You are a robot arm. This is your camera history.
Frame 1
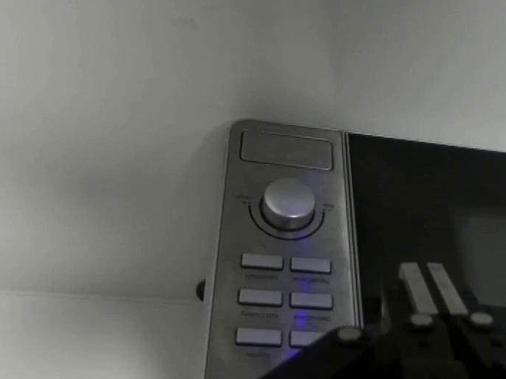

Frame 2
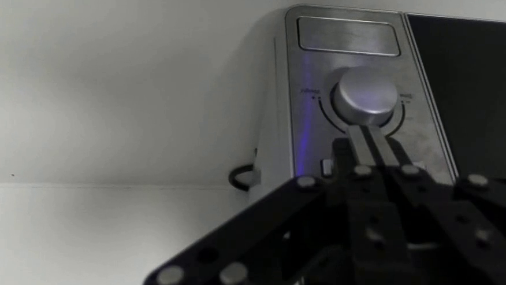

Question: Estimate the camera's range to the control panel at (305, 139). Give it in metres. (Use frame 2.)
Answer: 0.185 metres

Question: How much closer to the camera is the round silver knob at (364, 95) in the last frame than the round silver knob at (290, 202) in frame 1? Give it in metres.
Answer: 0.094 metres

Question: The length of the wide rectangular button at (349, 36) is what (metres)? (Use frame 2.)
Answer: 0.058 metres

